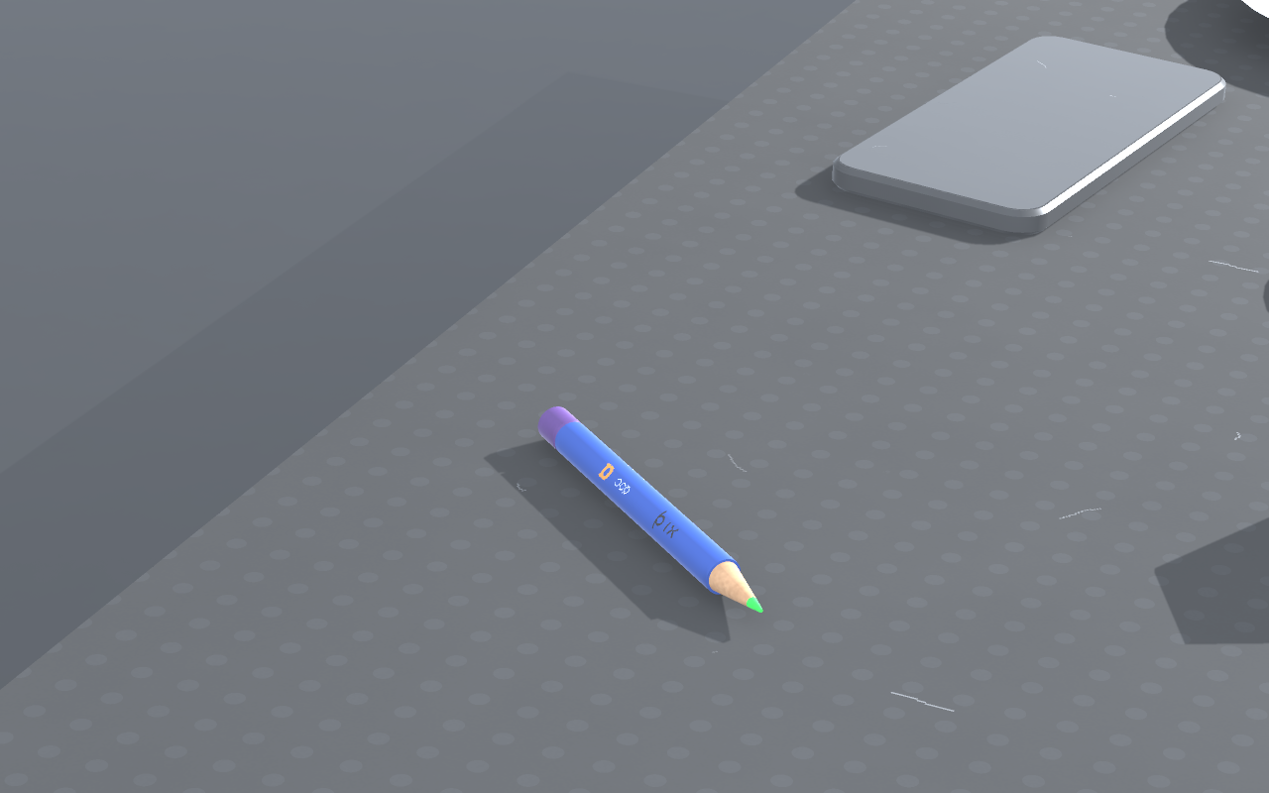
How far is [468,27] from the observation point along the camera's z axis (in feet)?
12.442

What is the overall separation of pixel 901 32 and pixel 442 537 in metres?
0.396

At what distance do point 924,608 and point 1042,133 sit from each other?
0.290 meters

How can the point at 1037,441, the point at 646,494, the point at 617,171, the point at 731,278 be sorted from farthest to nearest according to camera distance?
the point at 617,171 → the point at 731,278 → the point at 1037,441 → the point at 646,494

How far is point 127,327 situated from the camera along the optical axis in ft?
9.808

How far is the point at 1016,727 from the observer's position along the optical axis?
667mm

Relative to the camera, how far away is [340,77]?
3.623 metres

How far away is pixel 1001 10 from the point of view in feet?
3.588

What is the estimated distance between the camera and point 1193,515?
2.481ft

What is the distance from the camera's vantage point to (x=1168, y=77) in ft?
3.319

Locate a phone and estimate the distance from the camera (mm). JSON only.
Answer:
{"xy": [1029, 135], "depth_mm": 962}

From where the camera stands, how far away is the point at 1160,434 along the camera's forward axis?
0.796 meters

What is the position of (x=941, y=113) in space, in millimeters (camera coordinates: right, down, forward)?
(98, -90, 977)

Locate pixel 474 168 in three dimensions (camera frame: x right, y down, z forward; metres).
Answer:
(-0.177, -0.252, 3.380)

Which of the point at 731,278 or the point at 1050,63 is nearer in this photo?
the point at 731,278

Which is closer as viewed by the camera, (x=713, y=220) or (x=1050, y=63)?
(x=713, y=220)

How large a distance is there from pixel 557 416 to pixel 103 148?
270.6 cm

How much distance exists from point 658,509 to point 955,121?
280mm
